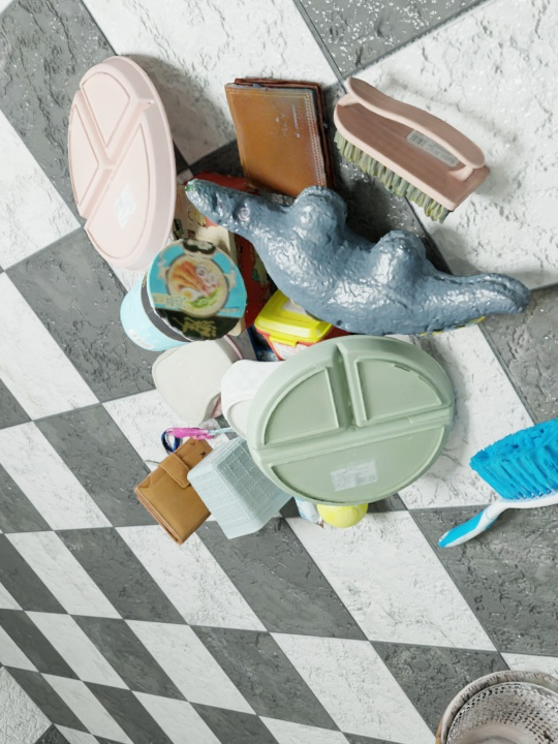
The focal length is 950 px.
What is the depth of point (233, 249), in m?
1.015
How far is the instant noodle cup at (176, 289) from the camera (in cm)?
101.5
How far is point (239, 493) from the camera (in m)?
1.274
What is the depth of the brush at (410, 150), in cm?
82.8
